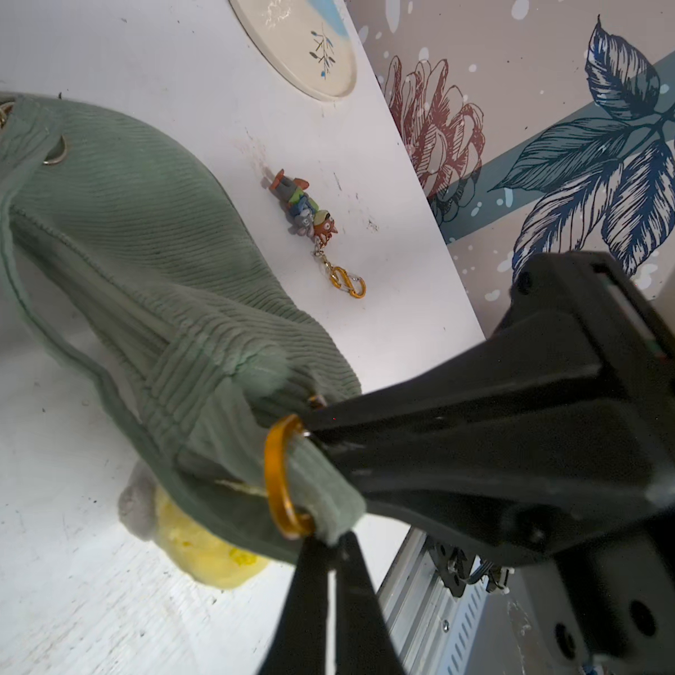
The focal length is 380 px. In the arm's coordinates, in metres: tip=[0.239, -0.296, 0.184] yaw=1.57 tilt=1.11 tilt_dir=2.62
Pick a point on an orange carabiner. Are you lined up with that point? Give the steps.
Orange carabiner: at (280, 477)
Spot straight below the gripper: (110, 527)
Error right in the picture ≈ -0.022 m, ignoring height (the point only appears right of the landing spot because of the viewpoint)
Error up in the picture ≈ 0.014 m
Picture right, in the arm's axes = (cos(yaw), sin(yaw)) = (cos(1.57), sin(1.57)) = (0.001, 1.000)
Picture up, in the arm's axes = (-sin(yaw), cos(yaw)) = (-1.000, 0.001)
Move = error right × picture right + error up × picture up = -0.022 × (0.001, 1.000) + 0.014 × (-1.000, 0.001) = (-0.014, -0.022) m
Target = tip + move = (0.239, -0.296) + (-0.014, -0.022) = (0.225, -0.318) m
Distance to move = √((-0.014)² + (-0.022)²) = 0.026 m
Lined up (within 0.02 m)? 0.026 ≥ 0.02, so no
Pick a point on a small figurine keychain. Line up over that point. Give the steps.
Small figurine keychain: at (305, 211)
Spot straight below the gripper: (110, 527)
Error right in the picture ≈ 0.111 m
Error up in the picture ≈ 0.257 m
Picture right, in the arm's axes = (cos(yaw), sin(yaw)) = (cos(1.57), sin(1.57)) = (0.001, 1.000)
Picture up, in the arm's axes = (-sin(yaw), cos(yaw)) = (-1.000, 0.001)
Move = error right × picture right + error up × picture up = 0.111 × (0.001, 1.000) + 0.257 × (-1.000, 0.001) = (-0.257, 0.111) m
Target = tip + move = (0.239, -0.296) + (-0.257, 0.111) = (-0.018, -0.185) m
Distance to move = √((-0.257)² + 0.111²) = 0.280 m
Already lined up (within 0.02 m)? 0.280 ≥ 0.02, so no
